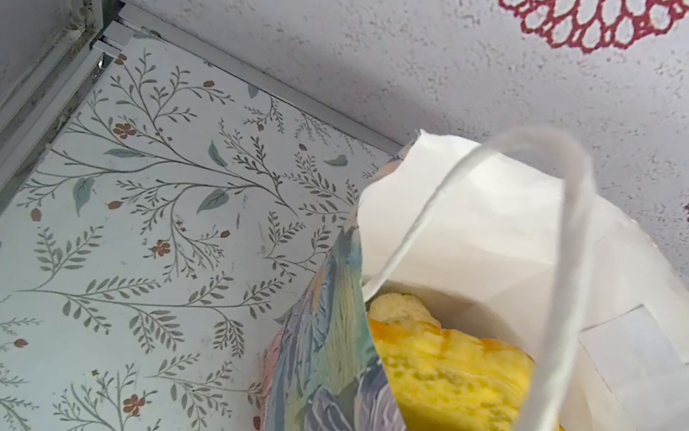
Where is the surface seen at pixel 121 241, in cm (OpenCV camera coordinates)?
(-17.0, 2.1, 39.1)

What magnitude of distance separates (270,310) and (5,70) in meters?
0.30

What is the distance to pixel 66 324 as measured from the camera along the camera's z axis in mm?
351

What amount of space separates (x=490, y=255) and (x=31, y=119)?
1.321ft

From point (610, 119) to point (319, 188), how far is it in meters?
0.31

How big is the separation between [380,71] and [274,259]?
0.22 meters

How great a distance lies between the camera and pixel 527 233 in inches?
8.29

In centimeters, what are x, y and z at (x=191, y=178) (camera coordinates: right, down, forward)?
(-13.0, -2.8, 43.7)

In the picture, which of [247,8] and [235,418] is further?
[247,8]

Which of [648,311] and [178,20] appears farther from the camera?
[178,20]

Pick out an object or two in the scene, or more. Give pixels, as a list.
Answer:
- white cord handle (558, 308)

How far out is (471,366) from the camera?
8.65 inches

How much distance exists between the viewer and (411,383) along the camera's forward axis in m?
0.22

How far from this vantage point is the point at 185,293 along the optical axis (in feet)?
1.27

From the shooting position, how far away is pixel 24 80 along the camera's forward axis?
0.48 m

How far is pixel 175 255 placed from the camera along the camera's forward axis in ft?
1.31

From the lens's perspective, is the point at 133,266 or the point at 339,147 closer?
the point at 133,266

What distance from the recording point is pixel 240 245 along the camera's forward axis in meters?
0.42
